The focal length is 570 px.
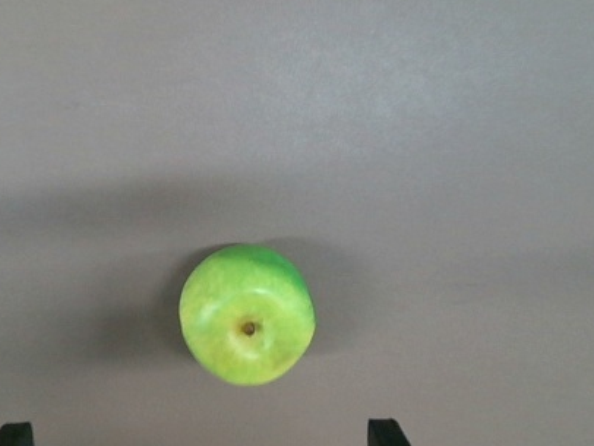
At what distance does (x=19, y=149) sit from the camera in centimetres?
35.0

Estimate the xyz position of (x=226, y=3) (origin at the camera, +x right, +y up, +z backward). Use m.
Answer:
(-0.044, 0.135, -0.345)

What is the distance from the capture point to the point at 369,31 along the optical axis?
0.353m

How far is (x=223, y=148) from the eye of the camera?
35.9cm

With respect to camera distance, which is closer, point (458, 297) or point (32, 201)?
point (32, 201)

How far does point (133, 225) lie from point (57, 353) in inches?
4.15

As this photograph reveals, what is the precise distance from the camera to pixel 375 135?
0.363 m

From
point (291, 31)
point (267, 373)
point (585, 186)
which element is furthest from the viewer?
point (585, 186)

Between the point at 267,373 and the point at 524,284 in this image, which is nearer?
the point at 267,373

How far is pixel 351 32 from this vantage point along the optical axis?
35.2 cm

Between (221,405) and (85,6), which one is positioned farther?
(221,405)

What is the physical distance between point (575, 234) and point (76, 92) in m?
0.332

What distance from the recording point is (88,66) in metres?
0.345

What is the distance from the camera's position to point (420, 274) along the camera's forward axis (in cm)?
38.0

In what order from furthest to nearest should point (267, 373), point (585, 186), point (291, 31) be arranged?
1. point (585, 186)
2. point (291, 31)
3. point (267, 373)

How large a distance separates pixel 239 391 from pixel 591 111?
0.289 meters

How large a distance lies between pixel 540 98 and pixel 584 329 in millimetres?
155

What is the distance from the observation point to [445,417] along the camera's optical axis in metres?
0.397

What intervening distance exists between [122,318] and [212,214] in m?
0.095

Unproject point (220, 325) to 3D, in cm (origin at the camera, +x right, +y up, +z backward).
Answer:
(-4.4, -5.8, -31.7)

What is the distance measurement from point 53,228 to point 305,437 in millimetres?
223

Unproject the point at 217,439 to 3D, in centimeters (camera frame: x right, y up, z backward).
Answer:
(-5.6, -15.1, -39.0)

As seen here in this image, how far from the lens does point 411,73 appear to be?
359 mm
